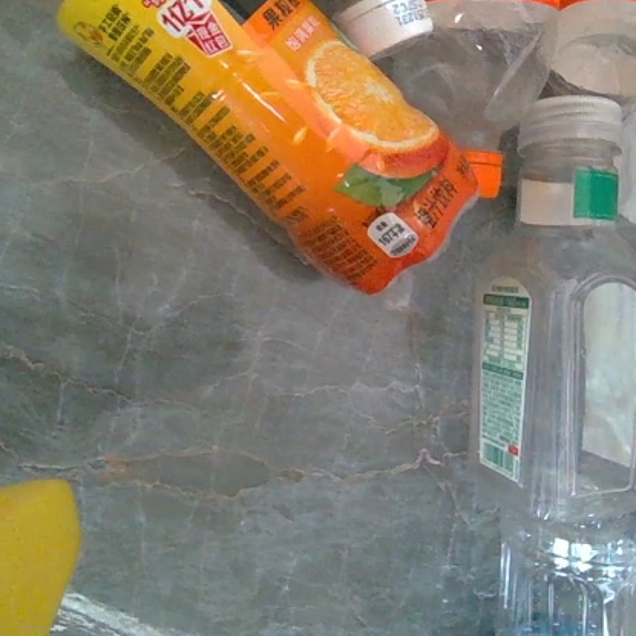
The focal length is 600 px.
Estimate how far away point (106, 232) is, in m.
0.20
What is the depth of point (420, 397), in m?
0.26
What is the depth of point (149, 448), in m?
0.21
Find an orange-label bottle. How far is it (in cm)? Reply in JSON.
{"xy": [181, 3], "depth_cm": 15.5}
